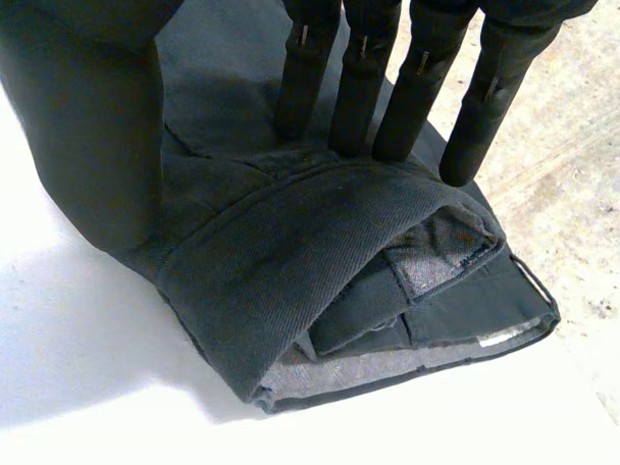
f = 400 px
- depth of the spot at (616, 433)
[A] 51.4 centimeters
[B] 23.7 centimeters
- A
- What's the as-the-crow-flies distance from the spot at (616, 433) to the spot at (597, 34)?
[A] 101.0 centimeters
[B] 55.0 centimeters
[C] 340.5 centimeters
[D] 185.5 centimeters
- B
- How far apart, point to point, are the spot at (549, 104) and the spot at (593, 208)?
[A] 17.2 centimeters
[B] 64.8 centimeters
[C] 33.4 centimeters
[D] 8.8 centimeters
- A
- Q: distance between the spot at (569, 40) and the spot at (565, 109)?
[A] 4.3 centimeters
[B] 16.7 centimeters
[C] 6.8 centimeters
[D] 10.6 centimeters
- D
- What's the camera depth reading for the spot at (569, 40)?
[A] 60.0 centimeters
[B] 42.0 centimeters
[C] 85.6 centimeters
- A
- The spot at (549, 104) is how far from the camera?
[A] 61.1 centimeters
[B] 22.2 centimeters
[C] 13.4 centimeters
[D] 36.9 centimeters
- A
- Report the depth value at the spot at (593, 208).
[A] 56.9 centimeters
[B] 268.7 centimeters
[C] 123.7 centimeters
[D] 26.2 centimeters
- A
